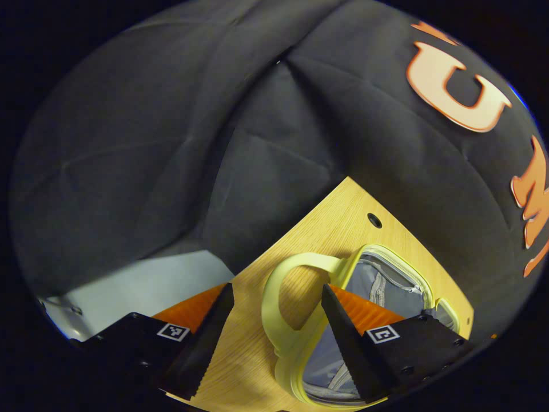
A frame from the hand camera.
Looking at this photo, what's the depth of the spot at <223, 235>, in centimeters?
79.7 cm.

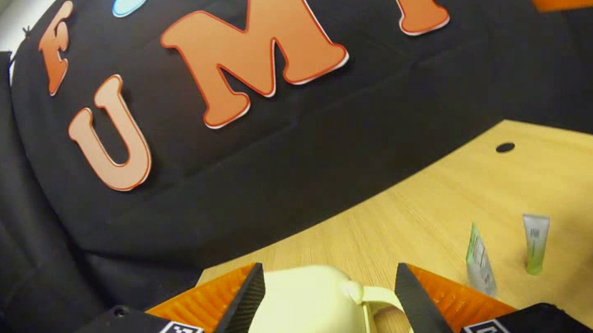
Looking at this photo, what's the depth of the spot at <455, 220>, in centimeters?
43.4 cm.

